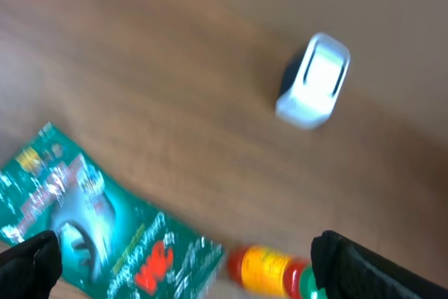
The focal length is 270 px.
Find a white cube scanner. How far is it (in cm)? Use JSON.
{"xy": [316, 69], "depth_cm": 45.1}
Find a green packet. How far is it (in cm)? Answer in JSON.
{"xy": [135, 254], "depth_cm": 33.7}
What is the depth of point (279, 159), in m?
0.470
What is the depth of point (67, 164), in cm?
33.2
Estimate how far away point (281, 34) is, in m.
0.541
